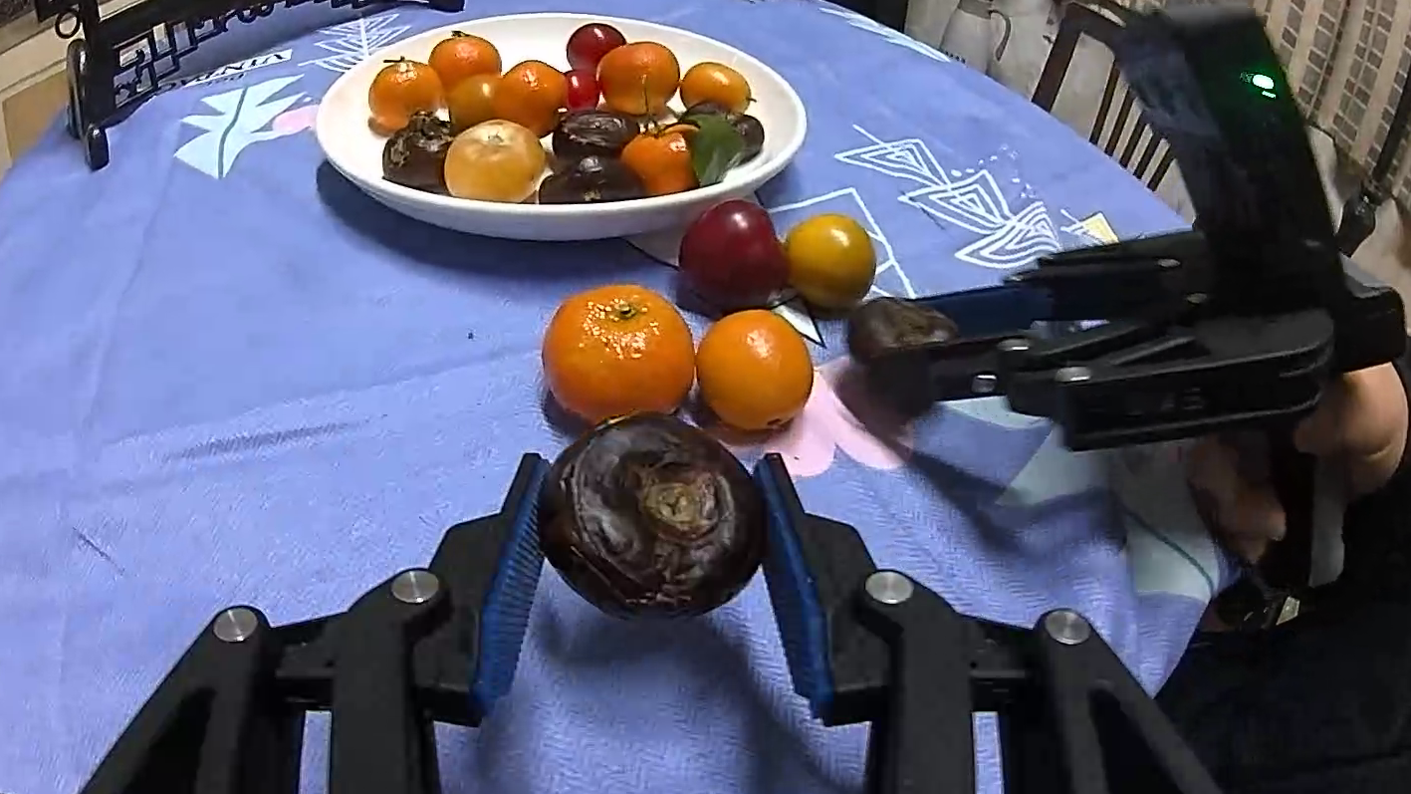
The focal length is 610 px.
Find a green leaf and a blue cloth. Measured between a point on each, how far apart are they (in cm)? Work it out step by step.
Green leaf: pixel (716, 143), depth ≈ 24.0 cm
Blue cloth: pixel (190, 378), depth ≈ 17.8 cm
Gap in the image plane ≈ 21.6 cm
Depth gap = 24.0 - 17.8 = 6.2 cm
Distance = √(gap in the image plane² + depth gap²) = √(21.6² + 6.2²) = 22.5 cm
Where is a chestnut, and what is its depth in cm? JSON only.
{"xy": [655, 521], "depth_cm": 10.1}
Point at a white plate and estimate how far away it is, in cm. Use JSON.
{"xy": [534, 36], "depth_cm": 38.7}
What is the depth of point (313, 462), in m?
0.163
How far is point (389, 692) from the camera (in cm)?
5.6
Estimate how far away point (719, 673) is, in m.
0.130
